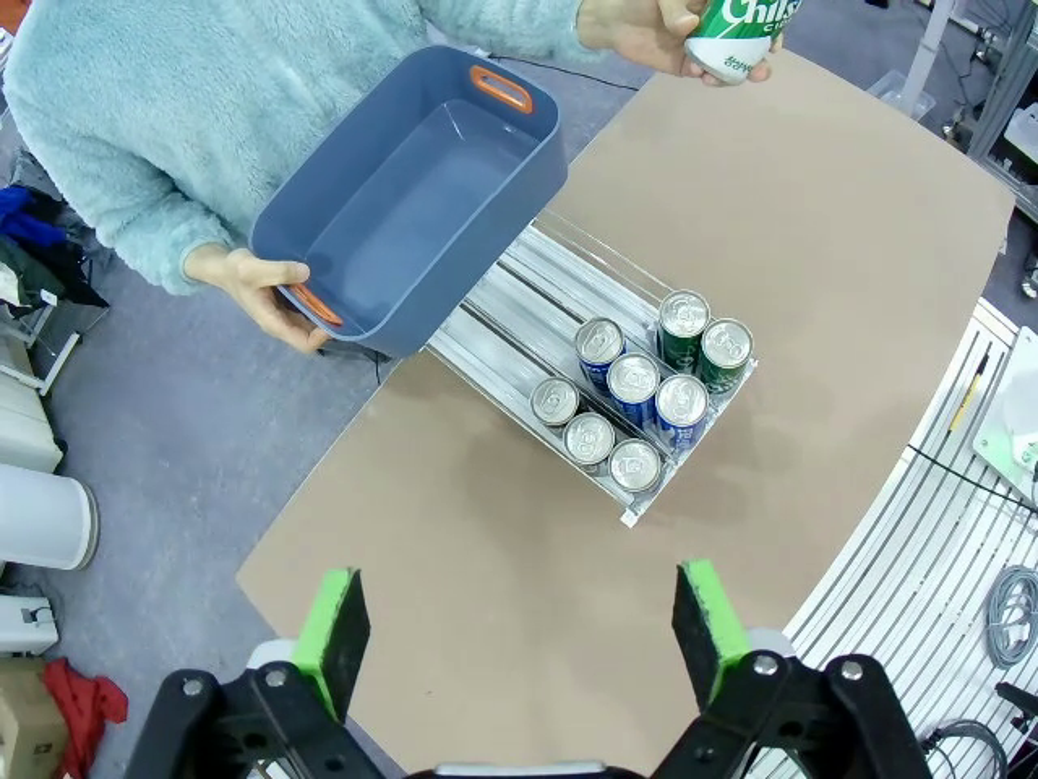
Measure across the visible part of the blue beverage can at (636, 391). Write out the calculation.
True size ~ 4.6 cm
Edges: (609, 391), (656, 391)
Size in the image = 656 - 609 = 47 px
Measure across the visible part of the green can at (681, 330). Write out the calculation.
True size ~ 4.4 cm
Edges: (659, 324), (701, 336)
Size in the image = sqrt((701 - 659)**2 + (336 - 324)**2) = 44 px
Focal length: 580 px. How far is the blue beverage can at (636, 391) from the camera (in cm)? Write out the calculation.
Distance = focal length * true size / size in the image = 580 * 4.6 / 47 = 56.8 cm
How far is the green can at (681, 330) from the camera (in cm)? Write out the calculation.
Distance = focal length * true size / size in the image = 580 * 4.4 / 44 = 58.0 cm
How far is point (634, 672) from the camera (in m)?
0.618
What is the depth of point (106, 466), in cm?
196.5
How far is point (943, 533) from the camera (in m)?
0.678
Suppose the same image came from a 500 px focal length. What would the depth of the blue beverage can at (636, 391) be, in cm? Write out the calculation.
Distance = focal length * true size / size in the image = 500 * 4.6 / 47 = 48.9 cm
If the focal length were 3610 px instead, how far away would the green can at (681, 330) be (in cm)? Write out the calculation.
Distance = focal length * true size / size in the image = 3610 * 4.4 / 44 = 361.0 cm
